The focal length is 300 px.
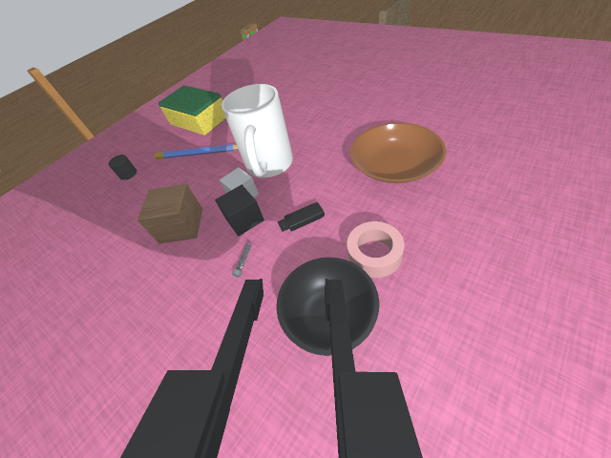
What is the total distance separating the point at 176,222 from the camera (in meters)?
0.318

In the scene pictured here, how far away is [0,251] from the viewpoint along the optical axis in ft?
1.248

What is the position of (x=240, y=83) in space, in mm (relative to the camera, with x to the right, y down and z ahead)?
(-123, -273, 563)

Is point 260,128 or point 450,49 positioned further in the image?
point 450,49

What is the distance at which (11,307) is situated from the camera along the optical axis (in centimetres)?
32.2

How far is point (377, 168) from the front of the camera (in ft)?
1.182

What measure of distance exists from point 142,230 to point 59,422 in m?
0.196

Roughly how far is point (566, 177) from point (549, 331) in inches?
7.05

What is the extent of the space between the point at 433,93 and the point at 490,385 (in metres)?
0.391

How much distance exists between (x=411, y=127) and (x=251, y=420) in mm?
351

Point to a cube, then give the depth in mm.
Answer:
[239,180], 348 mm

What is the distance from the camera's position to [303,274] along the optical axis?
0.874 feet

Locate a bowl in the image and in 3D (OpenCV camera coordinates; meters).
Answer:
[309,303], at (0.004, 0.067, 0.268)

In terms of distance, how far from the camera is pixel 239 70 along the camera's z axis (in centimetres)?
60.0

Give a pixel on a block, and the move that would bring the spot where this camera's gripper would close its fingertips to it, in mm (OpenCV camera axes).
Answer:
[171, 214], offset (-132, -42, 169)

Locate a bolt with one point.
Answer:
(242, 261)

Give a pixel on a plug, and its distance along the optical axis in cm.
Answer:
(302, 218), 32.4 cm

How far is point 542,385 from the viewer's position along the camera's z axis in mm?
209

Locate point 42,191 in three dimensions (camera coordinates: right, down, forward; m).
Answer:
(-0.392, -0.056, 0.447)

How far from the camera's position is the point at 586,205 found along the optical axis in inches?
11.40

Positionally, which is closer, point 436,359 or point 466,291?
point 436,359

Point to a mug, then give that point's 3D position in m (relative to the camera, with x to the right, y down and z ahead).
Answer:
[263, 128], at (-0.047, -0.112, 0.334)

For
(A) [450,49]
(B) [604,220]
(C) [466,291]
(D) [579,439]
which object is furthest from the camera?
(A) [450,49]
